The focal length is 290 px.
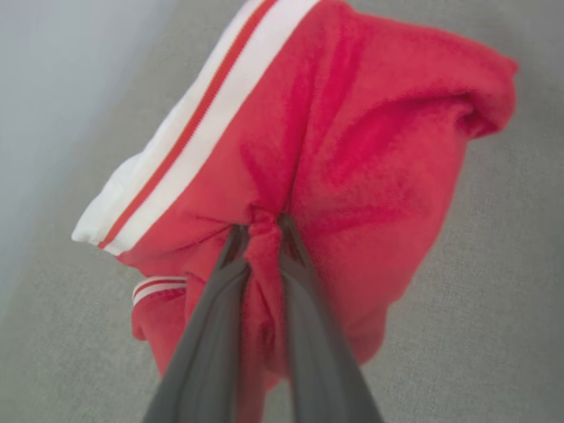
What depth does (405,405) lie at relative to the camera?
21.7 centimetres

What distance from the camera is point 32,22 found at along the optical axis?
0.968 feet

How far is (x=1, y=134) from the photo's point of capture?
288mm

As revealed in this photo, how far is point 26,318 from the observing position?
8.50 inches

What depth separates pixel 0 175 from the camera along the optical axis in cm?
28.9

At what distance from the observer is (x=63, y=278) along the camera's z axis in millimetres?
216

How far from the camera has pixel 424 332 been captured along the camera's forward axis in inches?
8.91

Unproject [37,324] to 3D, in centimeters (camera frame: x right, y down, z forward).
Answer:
(-19.1, 8.9, 21.7)

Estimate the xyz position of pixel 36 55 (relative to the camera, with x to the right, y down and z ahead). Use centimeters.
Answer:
(-26.4, -16.7, 28.7)

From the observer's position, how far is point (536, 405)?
0.708 ft

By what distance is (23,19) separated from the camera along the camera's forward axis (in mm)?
298
